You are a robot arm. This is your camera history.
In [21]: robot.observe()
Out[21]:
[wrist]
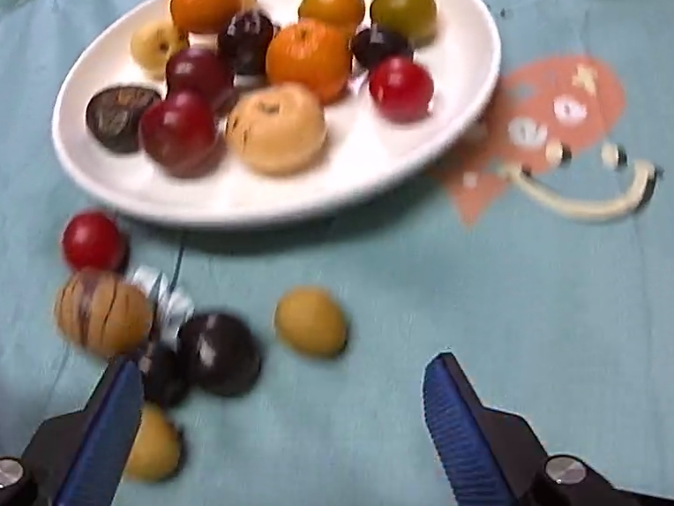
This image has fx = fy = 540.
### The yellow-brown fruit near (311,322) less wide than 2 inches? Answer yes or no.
Yes.

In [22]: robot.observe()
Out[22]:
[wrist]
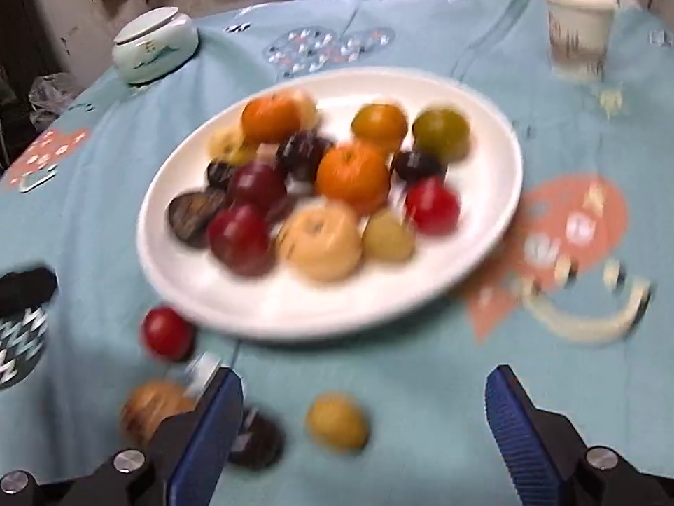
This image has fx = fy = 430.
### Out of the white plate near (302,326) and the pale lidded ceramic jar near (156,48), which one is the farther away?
The pale lidded ceramic jar.

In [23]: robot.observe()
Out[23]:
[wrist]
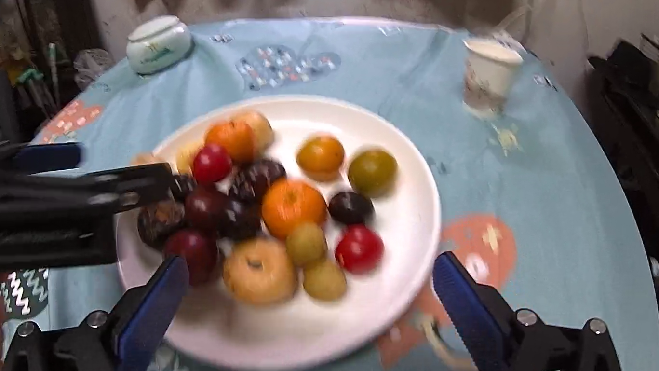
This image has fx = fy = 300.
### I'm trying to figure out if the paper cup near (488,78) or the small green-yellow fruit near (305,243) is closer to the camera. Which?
The small green-yellow fruit.

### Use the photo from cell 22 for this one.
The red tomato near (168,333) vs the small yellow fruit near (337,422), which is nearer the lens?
The small yellow fruit.

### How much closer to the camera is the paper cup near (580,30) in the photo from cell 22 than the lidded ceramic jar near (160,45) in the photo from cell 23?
5.8 inches.

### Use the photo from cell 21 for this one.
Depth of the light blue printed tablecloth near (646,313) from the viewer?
7.0 inches.

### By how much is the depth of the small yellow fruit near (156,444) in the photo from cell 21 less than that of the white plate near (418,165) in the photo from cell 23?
2.1 inches.

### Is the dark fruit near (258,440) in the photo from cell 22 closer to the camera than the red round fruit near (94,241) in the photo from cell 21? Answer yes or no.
Yes.

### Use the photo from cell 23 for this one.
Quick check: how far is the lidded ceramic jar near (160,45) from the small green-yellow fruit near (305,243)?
19.0 inches.

